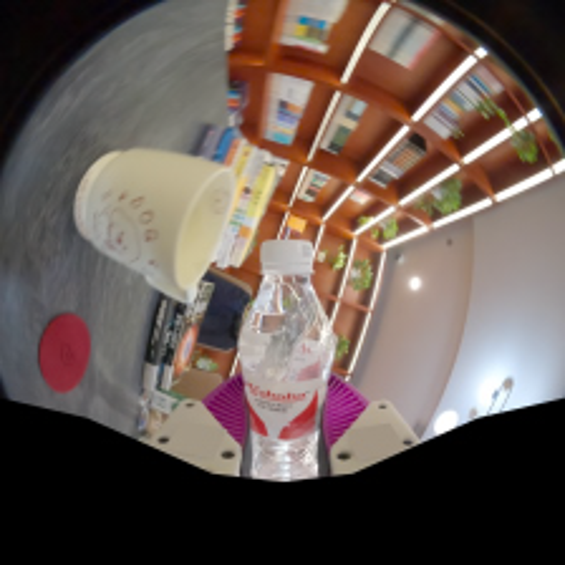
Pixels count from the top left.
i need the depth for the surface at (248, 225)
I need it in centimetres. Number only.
38.6

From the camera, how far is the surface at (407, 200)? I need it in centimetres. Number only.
152.8

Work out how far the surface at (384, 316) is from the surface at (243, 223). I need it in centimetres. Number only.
242.7

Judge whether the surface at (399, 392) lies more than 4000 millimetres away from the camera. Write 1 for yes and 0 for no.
0

